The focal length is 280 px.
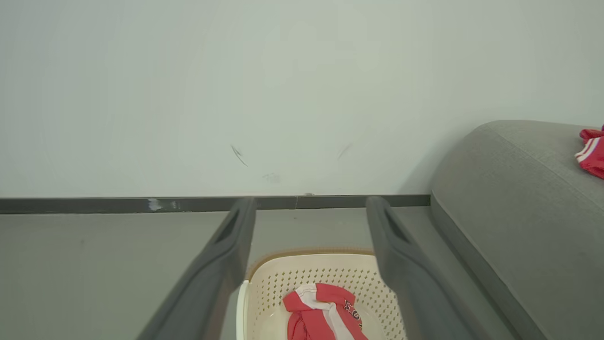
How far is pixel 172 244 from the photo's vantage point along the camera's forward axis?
0.62m

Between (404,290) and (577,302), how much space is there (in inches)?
21.03

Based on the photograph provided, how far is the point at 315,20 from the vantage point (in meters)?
0.50

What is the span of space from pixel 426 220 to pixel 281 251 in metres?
0.52

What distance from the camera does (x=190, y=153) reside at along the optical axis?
620 millimetres

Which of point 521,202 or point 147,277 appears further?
point 147,277

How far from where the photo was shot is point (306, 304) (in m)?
0.50

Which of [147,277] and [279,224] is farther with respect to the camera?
[279,224]

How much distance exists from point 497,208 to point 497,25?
14.60 inches

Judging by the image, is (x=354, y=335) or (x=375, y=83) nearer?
(x=354, y=335)

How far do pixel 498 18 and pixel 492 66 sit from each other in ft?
0.34

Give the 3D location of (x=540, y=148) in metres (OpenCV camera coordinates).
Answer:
(0.446, -0.041, 0.497)

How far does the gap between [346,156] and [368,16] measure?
311 mm

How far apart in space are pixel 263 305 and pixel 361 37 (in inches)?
20.35

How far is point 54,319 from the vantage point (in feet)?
1.53

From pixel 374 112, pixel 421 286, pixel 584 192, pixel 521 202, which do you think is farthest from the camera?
pixel 374 112

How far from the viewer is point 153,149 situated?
1.972ft

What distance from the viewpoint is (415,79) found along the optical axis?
1.943 ft

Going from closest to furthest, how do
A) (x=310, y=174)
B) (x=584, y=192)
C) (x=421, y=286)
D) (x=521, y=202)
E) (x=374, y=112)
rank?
(x=421, y=286), (x=584, y=192), (x=521, y=202), (x=374, y=112), (x=310, y=174)

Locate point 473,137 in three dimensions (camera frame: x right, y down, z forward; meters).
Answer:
(0.388, -0.074, 0.615)

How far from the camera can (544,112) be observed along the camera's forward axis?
690mm

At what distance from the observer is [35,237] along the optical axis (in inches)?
22.96

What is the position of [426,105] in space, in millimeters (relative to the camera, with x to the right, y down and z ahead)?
(287, -148, 636)
